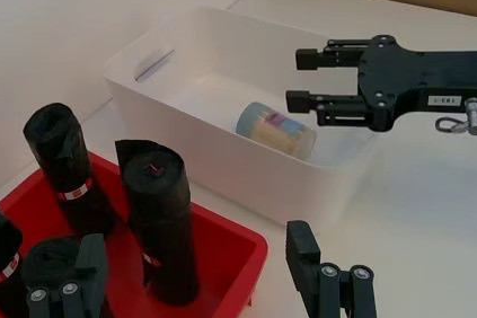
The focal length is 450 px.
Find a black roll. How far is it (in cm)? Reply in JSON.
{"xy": [155, 178], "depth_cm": 31.3}
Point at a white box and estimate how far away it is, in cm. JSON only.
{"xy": [182, 85], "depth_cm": 64.5}
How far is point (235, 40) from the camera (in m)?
0.601
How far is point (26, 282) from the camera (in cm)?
25.8
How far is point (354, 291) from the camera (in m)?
0.147
